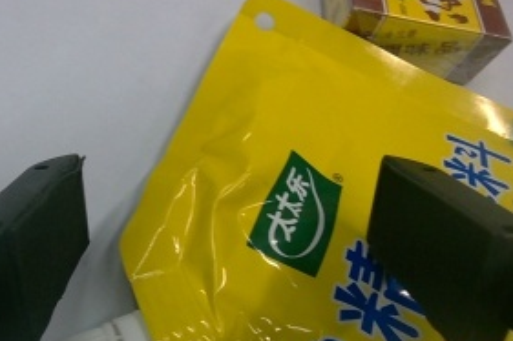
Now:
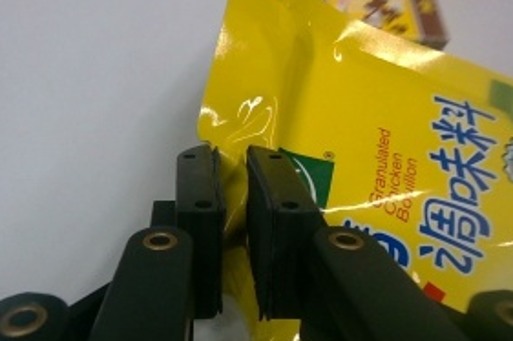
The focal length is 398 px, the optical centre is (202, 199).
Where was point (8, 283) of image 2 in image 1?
out of view
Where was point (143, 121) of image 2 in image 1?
[142, 84]
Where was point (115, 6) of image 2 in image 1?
out of view
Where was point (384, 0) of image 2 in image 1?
out of view
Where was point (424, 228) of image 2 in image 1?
hidden
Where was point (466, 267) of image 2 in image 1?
out of view
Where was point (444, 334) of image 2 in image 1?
on the gripper
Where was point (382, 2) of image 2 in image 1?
out of view
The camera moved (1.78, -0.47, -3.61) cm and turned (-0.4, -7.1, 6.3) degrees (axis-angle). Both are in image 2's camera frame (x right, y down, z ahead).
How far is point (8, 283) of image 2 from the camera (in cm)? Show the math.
In image 1: out of view, so can't triangulate
Depth by eye ≈ 13.9 cm
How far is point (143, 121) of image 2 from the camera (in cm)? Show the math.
In image 1: (142, 84)
Lens distortion: small
Corrected for the turn = (142, 84) rotated by (0.4, 7.1, -6.3) degrees = (179, 87)
Disparity in x = 179 − 143 = 36 px
Pixels from centre = 179 − 202 = -23 px
Depth = (focal length × move right − pixels from centre × move ahead) ÷ disparity = (398 × 1.78 − (-23) × (-3.61)) ÷ 36 = (708.44 − 83.03) ÷ 36 = 625.41 ÷ 36 = 17.4 cm
